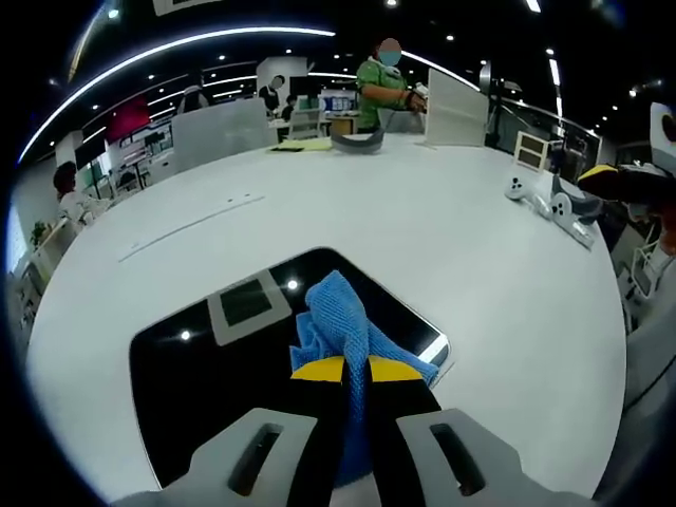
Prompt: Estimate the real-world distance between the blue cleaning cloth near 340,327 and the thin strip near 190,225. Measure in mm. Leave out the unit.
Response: 317

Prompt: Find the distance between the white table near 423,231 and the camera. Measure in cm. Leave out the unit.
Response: 26.2

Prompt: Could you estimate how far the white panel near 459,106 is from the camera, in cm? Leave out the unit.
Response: 82.8

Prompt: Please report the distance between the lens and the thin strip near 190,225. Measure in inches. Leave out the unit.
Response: 11.3

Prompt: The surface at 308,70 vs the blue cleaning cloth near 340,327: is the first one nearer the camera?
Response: No

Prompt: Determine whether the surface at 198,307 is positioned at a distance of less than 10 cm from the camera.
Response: No

